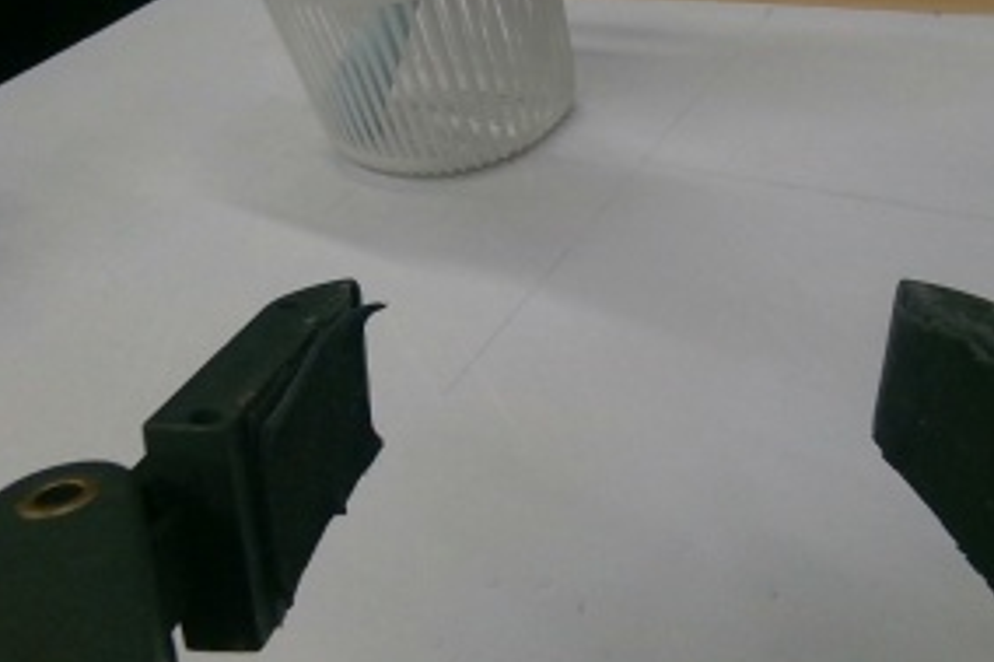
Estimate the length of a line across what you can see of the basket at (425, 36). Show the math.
Physical size ~ 11.4 cm
Opposite edges: (289, 51), (562, 5)
Size in the image = sqrt((562 - 289)**2 + (51 - 5)**2) = 277 px
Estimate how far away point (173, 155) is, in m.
0.403
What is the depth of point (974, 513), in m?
0.083
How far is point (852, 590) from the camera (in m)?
0.171
